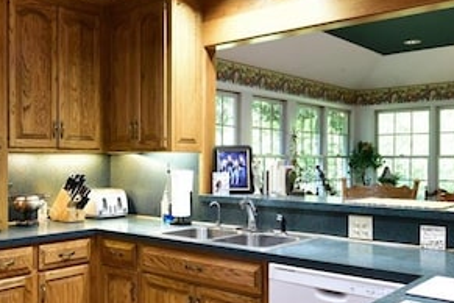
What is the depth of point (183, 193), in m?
3.455
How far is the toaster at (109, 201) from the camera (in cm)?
384.4
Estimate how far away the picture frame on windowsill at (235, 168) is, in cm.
352.1
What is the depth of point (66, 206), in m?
3.637
